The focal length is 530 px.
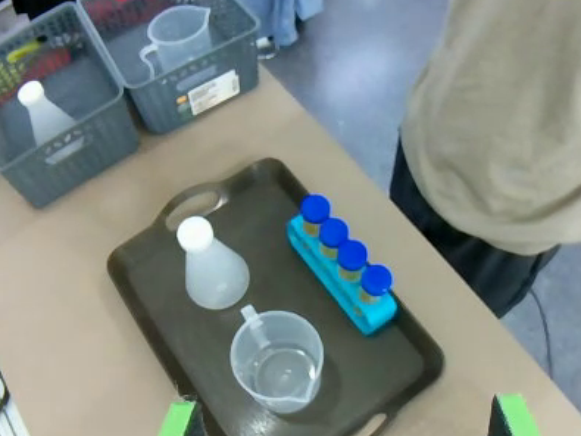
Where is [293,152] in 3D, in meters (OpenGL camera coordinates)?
(0.004, 0.099, -0.802)

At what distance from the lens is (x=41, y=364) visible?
2.178 ft

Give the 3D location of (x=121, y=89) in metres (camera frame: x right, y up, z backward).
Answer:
(-0.240, 0.183, -0.720)

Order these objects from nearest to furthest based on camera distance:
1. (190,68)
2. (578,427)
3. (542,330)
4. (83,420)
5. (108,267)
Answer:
1. (578,427)
2. (83,420)
3. (108,267)
4. (190,68)
5. (542,330)

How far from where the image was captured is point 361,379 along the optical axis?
0.62 m

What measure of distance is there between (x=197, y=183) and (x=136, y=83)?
248mm

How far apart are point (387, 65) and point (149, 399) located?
5.932 ft

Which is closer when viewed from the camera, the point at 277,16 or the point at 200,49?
the point at 200,49

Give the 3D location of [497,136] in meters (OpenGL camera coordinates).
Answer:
(0.254, 0.104, -0.624)

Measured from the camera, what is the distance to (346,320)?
662 mm

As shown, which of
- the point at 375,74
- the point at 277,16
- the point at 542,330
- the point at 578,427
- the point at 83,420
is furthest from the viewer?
the point at 375,74

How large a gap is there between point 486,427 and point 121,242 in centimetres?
55.3

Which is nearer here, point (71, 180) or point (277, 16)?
point (71, 180)

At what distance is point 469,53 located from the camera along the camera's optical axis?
59.6 cm

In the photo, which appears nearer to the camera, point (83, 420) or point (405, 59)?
point (83, 420)

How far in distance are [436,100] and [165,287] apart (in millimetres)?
443

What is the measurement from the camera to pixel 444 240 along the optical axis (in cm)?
84.9

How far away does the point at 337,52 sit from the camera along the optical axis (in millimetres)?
2171

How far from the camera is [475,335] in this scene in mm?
642

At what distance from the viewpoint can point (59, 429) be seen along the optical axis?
61.9cm

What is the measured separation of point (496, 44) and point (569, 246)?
1345 millimetres

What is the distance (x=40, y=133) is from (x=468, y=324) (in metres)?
0.69

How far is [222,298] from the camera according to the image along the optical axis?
0.66 metres
